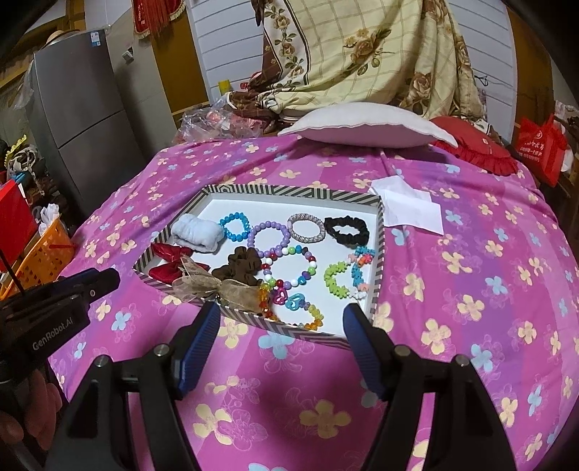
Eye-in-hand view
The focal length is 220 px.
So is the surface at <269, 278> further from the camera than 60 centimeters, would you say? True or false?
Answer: false
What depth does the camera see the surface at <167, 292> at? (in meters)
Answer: Approximately 0.285 meters.
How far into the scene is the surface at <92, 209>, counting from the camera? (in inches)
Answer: That's 37.8 inches.
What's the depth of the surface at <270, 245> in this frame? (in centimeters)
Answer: About 32.2 centimeters from the camera.
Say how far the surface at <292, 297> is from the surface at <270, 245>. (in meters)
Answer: Just about 0.096 meters.
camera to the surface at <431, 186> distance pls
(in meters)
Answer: Somewhere near 0.375 meters.
